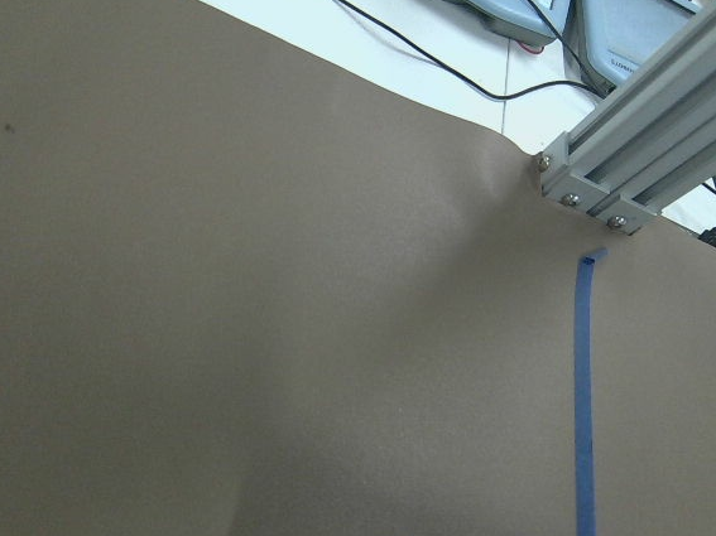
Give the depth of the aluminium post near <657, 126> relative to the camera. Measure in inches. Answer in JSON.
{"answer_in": 11.1}
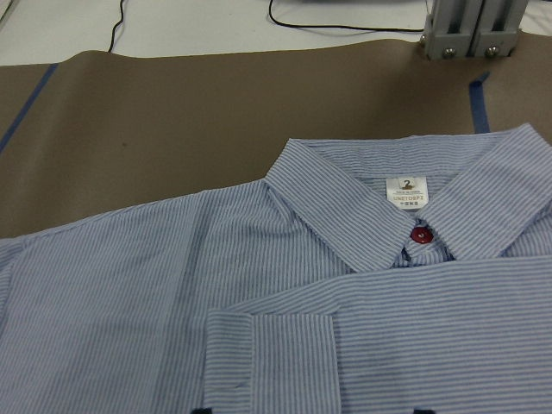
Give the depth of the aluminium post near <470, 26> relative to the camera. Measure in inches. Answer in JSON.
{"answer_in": 12.0}
